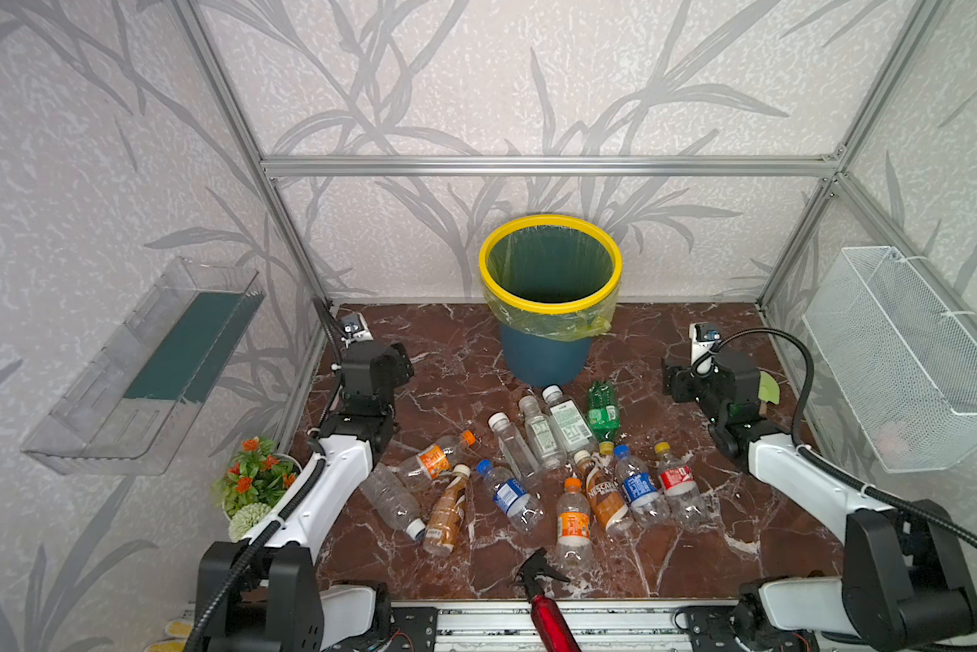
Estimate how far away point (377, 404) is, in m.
0.651
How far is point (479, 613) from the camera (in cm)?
78.3
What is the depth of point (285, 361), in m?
1.108
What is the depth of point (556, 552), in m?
0.828
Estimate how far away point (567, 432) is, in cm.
94.6
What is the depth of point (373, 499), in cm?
85.1
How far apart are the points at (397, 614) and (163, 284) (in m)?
0.647
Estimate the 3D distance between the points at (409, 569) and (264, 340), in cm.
58.5
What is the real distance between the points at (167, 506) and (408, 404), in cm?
45.2
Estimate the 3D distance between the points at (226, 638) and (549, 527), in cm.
55.4
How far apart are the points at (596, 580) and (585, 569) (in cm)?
3.2
